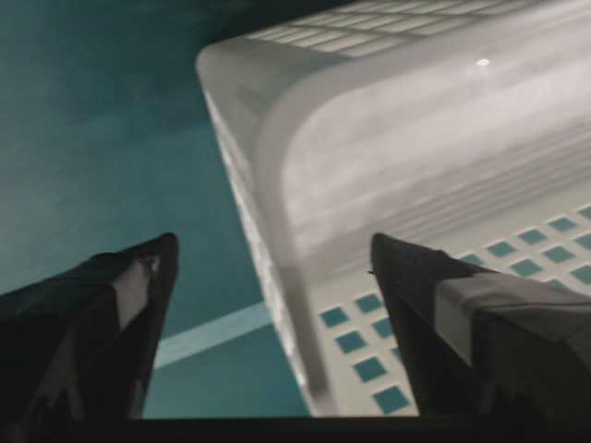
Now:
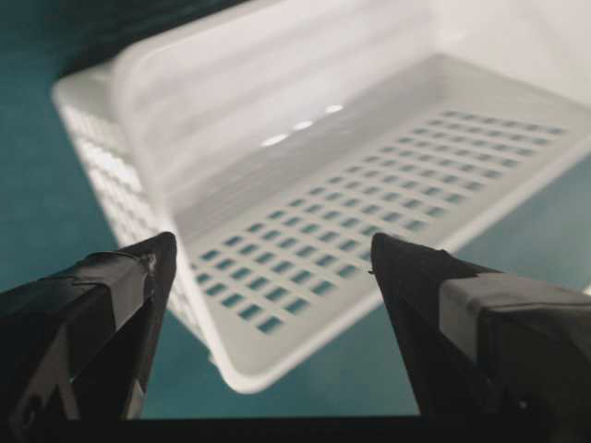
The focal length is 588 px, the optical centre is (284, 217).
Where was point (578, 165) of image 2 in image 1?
out of view
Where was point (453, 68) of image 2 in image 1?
out of view
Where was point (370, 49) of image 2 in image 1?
out of view
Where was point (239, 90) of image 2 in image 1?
[441, 91]
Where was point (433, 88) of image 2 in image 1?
out of view
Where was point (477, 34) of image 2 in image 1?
out of view
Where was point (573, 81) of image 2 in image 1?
out of view
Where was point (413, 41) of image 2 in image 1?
out of view
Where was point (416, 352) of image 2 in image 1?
on the gripper
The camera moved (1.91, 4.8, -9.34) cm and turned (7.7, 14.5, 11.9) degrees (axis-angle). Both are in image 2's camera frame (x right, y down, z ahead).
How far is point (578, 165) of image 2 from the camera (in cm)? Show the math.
Match in image 1: out of view, so can't triangulate
Estimated depth ≈ 55.2 cm
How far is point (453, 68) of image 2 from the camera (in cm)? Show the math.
Match in image 1: out of view, so can't triangulate
Estimated depth ≈ 40.8 cm
